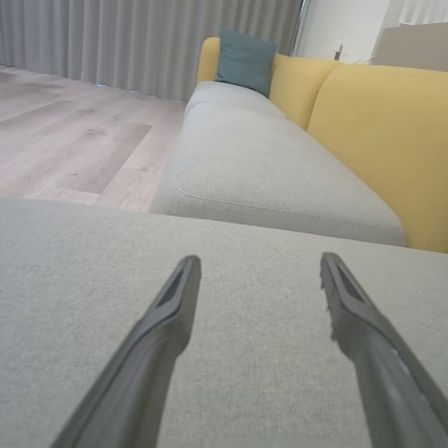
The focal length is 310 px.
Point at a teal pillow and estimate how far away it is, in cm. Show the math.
Pixel: (246, 51)
Endpoints: (219, 54), (270, 70)
Size in pixels = sqrt((270 - 219)**2 + (70 - 54)**2) = 53 px
Real size ~ 43.1 cm
Distance = focal length * real size / size in pixels = 310 * 43.1 / 53 = 252.1 cm
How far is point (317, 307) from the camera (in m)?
0.294
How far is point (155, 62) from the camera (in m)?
3.167
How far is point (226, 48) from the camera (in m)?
2.428
